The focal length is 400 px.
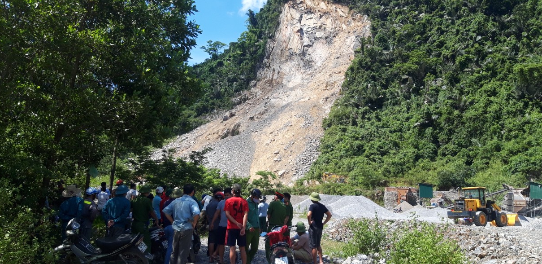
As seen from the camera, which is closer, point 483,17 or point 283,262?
point 283,262

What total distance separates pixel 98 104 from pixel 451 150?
31567 mm

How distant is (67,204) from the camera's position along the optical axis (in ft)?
20.4

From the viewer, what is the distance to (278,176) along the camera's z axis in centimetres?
3831

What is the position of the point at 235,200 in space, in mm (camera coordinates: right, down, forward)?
(-553, 1062, 6177)

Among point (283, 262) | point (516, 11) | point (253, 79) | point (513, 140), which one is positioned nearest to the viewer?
point (283, 262)

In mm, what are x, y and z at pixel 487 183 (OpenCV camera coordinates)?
(14354, 3395, 25915)

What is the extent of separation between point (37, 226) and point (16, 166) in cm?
93

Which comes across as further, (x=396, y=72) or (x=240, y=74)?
(x=240, y=74)

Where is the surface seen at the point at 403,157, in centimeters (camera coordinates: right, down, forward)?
(1114, 217, 3311)

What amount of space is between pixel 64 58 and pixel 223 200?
3.70 metres

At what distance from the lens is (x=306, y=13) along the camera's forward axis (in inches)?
2346

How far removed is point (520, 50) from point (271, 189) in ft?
89.7

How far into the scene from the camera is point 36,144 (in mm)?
6570

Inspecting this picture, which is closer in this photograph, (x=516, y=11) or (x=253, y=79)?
(x=516, y=11)

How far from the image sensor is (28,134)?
6597 mm

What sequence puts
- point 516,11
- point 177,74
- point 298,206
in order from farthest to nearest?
point 516,11, point 298,206, point 177,74

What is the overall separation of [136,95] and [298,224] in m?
3.68

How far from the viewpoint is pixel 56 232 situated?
20.4 feet

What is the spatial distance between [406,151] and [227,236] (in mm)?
30075

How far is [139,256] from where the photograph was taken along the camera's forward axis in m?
5.96

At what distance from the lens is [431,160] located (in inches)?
1292

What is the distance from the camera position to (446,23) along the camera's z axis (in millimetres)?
44990
